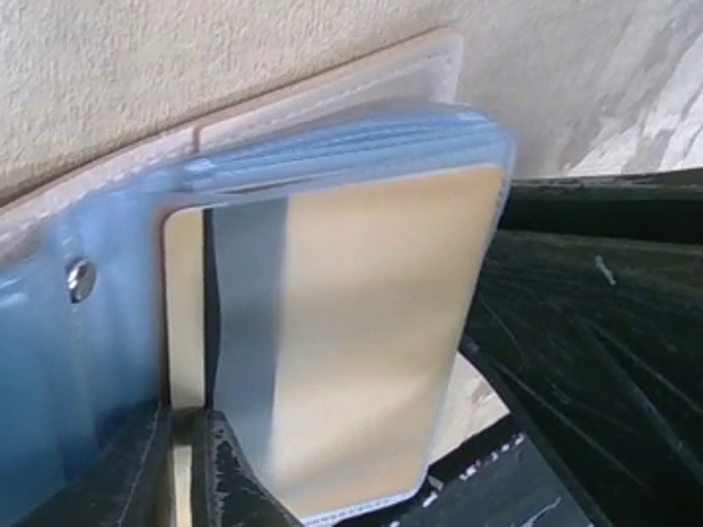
Please tell me the depth of the surface at x=284, y=108 as seen from the camera.
Answer:
The surface at x=284, y=108 sits about 5.1 inches away.
How far is the surface at x=26, y=412 from where the picture was taken?
Answer:
I'd estimate 4.5 inches.
Estimate the distance that separates the surface at x=284, y=108 and the surface at x=237, y=486.
Answer:
2.3 inches
Depth to the surface at x=261, y=138, please.
Answer:
It's about 5.0 inches away.
Measure the straight-line distance from the surface at x=26, y=412 to the surface at x=653, y=110.
Answer:
Approximately 7.3 inches.
Measure how far the surface at x=6, y=518 and the surface at x=261, y=138 are from each other.
Answer:
I'd say 2.7 inches.
What's the z-distance of the surface at x=237, y=486 from the camera?
Answer:
It's 4.0 inches away.
Who's closer to the camera, the surface at x=653, y=110 or the surface at x=600, y=206?
Answer:
That would be the surface at x=600, y=206.
